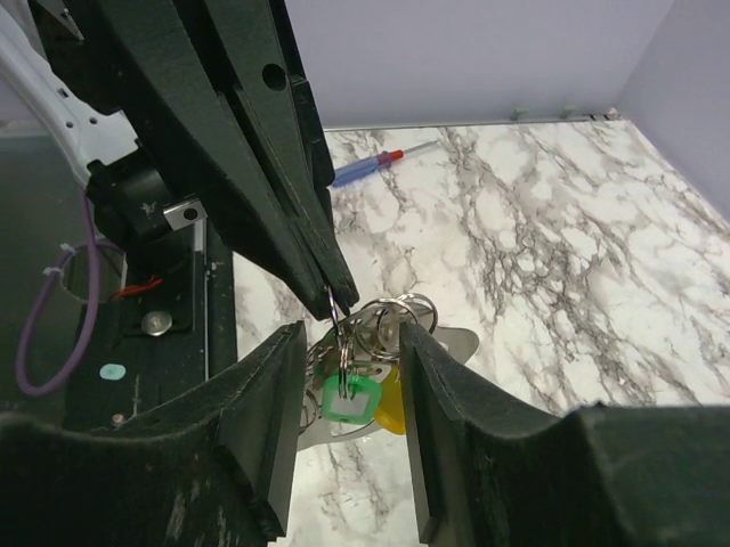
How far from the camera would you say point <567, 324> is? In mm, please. 518
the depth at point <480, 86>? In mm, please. 753
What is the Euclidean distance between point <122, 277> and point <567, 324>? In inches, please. 20.0
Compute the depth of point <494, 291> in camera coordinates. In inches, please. 21.1
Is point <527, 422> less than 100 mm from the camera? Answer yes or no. yes
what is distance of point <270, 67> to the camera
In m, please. 0.153
